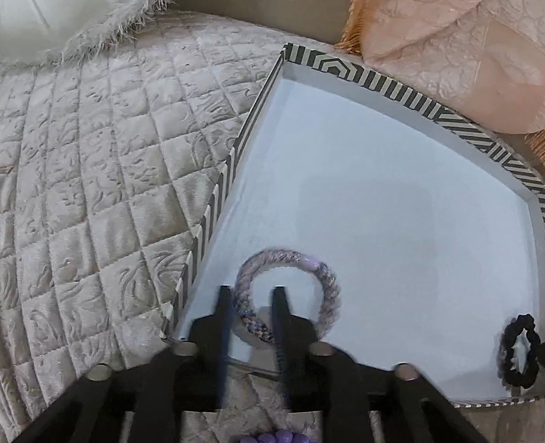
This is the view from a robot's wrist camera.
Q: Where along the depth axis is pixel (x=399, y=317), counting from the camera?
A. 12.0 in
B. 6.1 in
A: B. 6.1 in
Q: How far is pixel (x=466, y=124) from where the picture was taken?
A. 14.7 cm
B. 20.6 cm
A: B. 20.6 cm
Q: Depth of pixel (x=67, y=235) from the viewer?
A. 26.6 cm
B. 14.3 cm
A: B. 14.3 cm
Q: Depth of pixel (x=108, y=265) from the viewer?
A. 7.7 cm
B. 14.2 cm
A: B. 14.2 cm
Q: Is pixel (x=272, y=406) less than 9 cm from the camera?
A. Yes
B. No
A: B. No
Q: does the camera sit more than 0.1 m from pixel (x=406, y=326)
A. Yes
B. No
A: A. Yes
